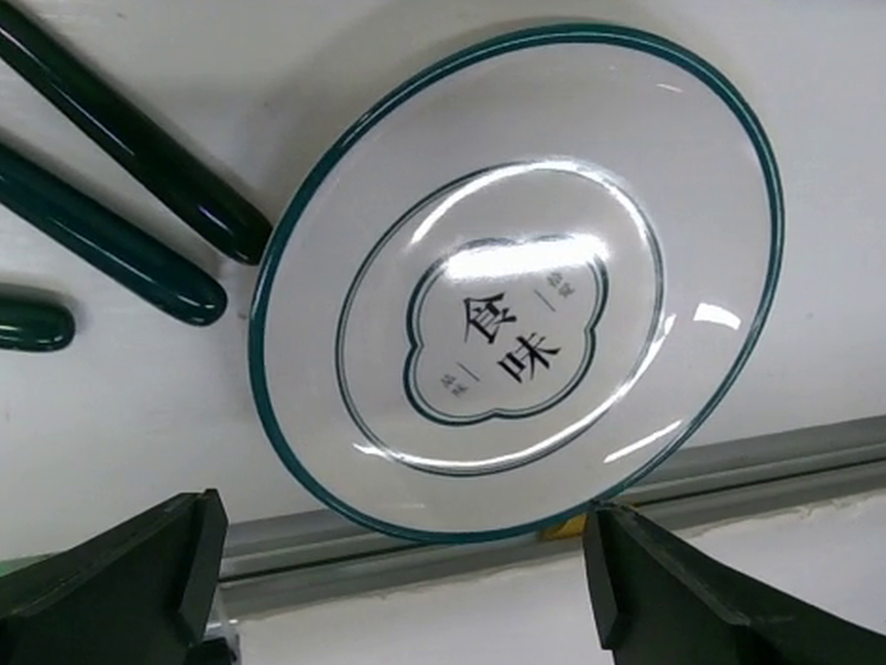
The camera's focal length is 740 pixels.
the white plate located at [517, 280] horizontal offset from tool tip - Right: 0.03 meters
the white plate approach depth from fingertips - 0.11 meters
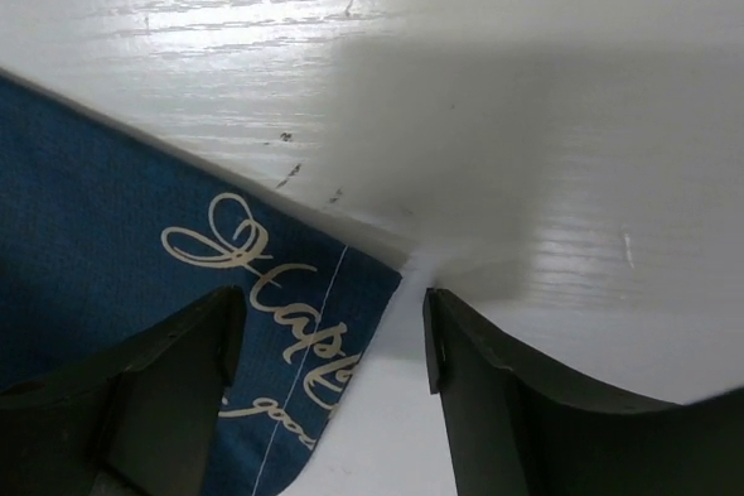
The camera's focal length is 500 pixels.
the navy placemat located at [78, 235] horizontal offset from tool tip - Left: 0.09 meters
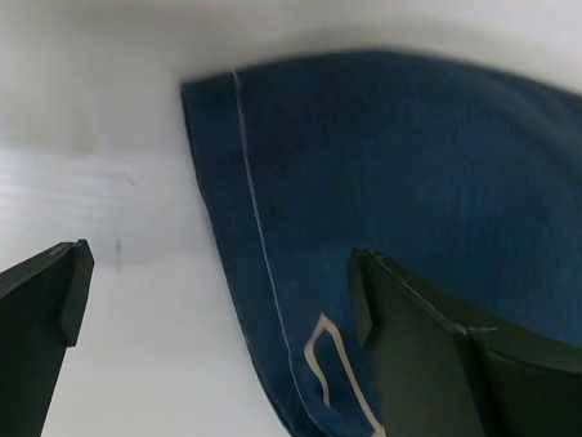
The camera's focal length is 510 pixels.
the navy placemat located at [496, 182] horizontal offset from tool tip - Right: 0.11 meters
